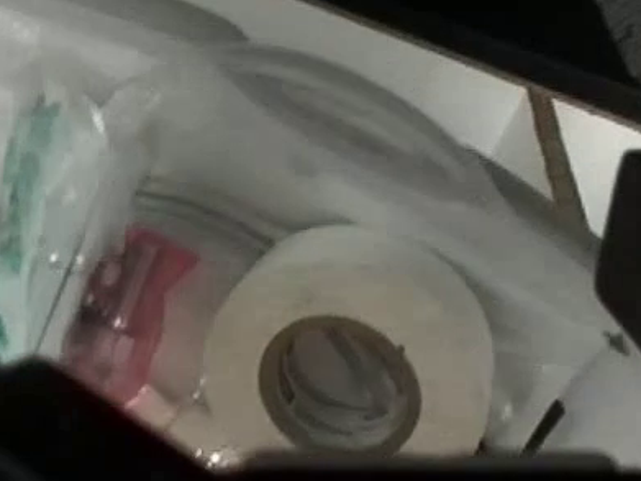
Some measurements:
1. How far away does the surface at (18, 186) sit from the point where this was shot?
0.219 meters
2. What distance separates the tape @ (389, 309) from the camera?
0.215 meters
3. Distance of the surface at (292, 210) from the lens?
0.217 meters
